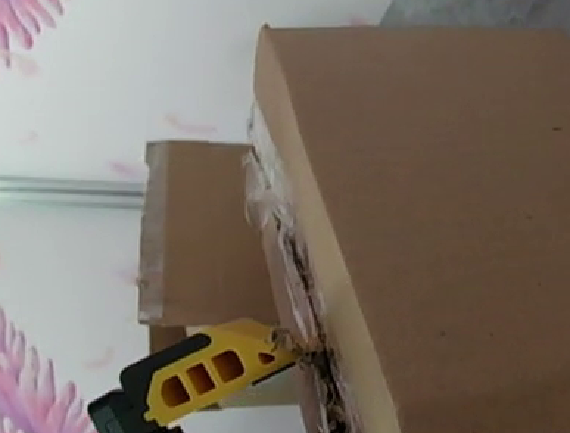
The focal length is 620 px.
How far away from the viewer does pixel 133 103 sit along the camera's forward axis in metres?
0.755

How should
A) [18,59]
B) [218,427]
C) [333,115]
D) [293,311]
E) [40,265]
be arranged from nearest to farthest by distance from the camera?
[333,115] < [293,311] < [18,59] < [218,427] < [40,265]

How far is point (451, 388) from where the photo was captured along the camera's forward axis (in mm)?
125

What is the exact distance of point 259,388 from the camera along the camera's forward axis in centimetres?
52.3

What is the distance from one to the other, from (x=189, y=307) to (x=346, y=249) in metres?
0.332

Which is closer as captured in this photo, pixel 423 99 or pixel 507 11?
pixel 423 99

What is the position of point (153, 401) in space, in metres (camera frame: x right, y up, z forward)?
(-0.050, -0.069, 0.219)

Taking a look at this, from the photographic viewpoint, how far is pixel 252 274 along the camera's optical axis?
0.508 metres

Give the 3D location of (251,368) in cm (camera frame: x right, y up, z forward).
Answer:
(-1.3, -5.5, 22.1)

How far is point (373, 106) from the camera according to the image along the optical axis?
0.712 ft

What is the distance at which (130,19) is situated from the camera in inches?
24.00

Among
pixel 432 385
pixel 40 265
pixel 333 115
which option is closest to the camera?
pixel 432 385

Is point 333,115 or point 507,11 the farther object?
point 507,11

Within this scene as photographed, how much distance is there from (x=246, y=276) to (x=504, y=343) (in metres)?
0.381

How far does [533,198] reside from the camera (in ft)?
0.566

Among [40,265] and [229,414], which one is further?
[40,265]

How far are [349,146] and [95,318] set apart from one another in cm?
77.5

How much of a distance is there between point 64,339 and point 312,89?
2.500 ft

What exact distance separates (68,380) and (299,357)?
0.731 metres

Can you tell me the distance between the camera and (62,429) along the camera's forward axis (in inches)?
32.21

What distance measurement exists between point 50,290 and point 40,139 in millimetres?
230

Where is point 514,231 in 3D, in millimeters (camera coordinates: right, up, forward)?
(62, -5, 161)

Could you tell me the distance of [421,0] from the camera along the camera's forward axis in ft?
1.706
